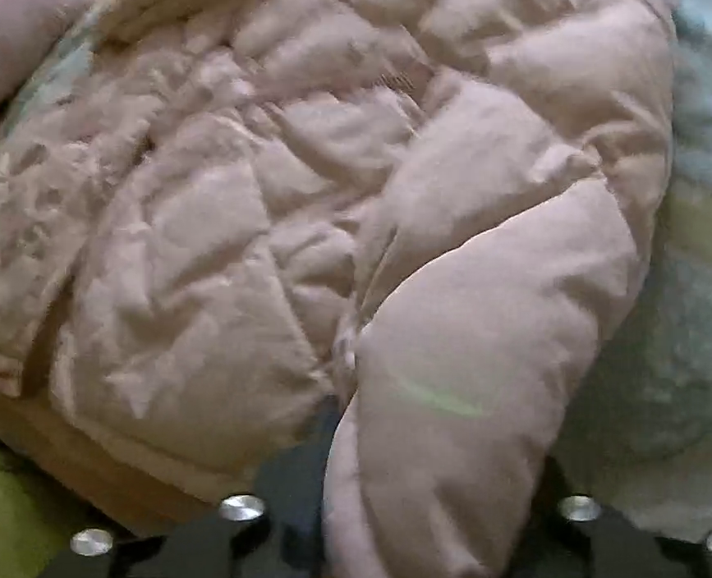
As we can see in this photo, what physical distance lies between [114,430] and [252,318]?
86 millimetres

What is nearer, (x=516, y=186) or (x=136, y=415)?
(x=516, y=186)

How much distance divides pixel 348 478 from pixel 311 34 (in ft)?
0.783

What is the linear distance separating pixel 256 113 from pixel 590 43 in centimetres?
15.0

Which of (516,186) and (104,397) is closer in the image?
(516,186)

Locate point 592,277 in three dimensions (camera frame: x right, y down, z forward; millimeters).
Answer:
(51, -2, 101)

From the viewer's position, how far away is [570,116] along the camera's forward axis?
13.8 centimetres

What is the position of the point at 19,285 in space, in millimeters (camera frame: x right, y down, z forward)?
(-212, -2, 266)

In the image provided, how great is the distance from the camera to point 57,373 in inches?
8.59

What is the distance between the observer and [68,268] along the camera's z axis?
0.805 ft

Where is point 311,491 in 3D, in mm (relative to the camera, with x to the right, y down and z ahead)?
(-9, 37, 87)

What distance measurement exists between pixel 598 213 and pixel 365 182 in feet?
0.268

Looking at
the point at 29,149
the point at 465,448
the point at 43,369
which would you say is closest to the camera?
the point at 465,448

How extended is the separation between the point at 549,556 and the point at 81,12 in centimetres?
121.6

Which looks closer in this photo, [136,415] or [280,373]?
[280,373]

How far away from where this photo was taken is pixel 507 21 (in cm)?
17.7

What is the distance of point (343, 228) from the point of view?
0.164 metres

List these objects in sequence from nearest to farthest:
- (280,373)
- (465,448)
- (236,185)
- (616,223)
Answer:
(465,448), (616,223), (280,373), (236,185)

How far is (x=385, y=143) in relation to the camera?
0.573 feet

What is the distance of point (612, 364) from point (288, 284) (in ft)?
0.349

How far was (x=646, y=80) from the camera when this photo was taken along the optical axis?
136 millimetres

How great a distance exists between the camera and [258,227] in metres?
0.179

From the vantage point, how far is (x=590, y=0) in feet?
0.534
